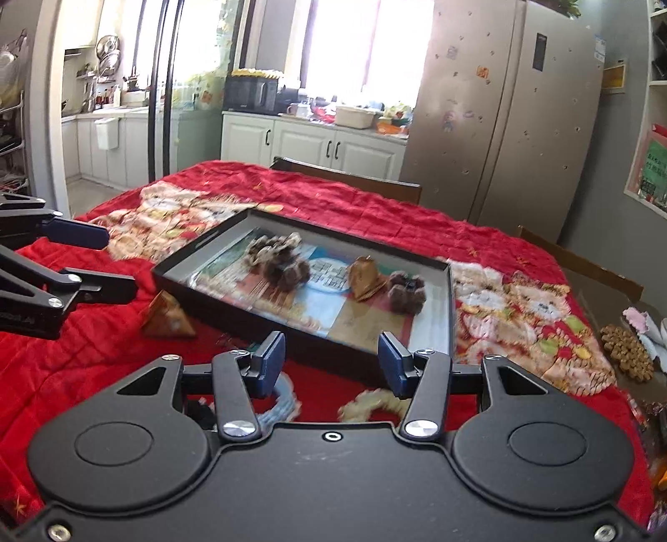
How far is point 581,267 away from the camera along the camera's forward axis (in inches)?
27.07

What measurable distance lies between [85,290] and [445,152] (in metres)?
1.506

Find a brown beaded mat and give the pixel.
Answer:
[628,352]

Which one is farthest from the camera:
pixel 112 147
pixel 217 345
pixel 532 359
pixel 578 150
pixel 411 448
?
pixel 112 147

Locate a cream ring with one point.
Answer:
(375, 402)

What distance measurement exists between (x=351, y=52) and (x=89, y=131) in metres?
2.828

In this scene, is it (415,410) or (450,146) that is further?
(450,146)

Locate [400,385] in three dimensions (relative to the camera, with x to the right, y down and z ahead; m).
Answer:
(0.022, 0.040, 0.093)

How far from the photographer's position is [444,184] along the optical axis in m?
1.423

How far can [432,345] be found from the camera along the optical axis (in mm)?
311

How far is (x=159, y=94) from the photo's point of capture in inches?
61.16

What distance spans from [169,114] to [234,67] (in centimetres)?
79.9

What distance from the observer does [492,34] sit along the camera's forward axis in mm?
1008

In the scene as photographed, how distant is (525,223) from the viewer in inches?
53.07

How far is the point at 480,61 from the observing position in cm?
109.8

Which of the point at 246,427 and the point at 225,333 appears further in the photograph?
the point at 225,333

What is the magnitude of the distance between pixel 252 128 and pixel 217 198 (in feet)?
5.497

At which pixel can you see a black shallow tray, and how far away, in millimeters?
(452, 300), 339 millimeters

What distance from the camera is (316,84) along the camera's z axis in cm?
219.3

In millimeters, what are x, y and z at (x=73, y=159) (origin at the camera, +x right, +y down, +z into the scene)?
(-3078, -1228, 2594)

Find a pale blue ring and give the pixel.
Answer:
(279,402)

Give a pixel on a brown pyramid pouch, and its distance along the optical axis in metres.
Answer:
(365, 277), 0.372 metres
